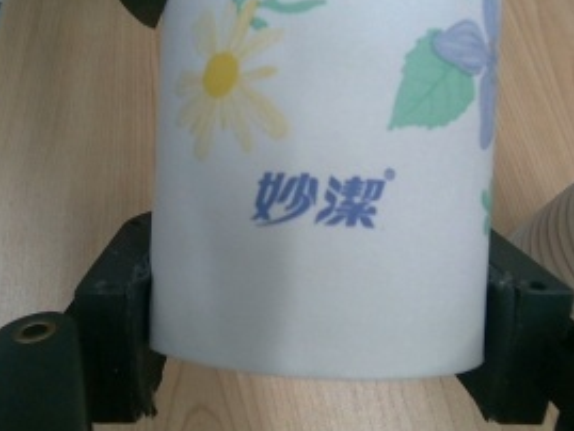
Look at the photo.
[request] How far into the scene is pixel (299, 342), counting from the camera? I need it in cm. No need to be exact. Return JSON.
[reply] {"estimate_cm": 6}
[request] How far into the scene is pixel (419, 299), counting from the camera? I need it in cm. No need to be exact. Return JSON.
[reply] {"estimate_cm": 7}
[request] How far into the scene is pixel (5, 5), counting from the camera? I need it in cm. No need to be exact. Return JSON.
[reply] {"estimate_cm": 25}
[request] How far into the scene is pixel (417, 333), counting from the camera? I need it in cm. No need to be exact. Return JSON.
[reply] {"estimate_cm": 7}
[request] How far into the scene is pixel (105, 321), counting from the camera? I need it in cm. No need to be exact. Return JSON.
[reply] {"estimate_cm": 7}
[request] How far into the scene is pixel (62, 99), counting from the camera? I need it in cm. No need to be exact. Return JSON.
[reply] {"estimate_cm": 22}
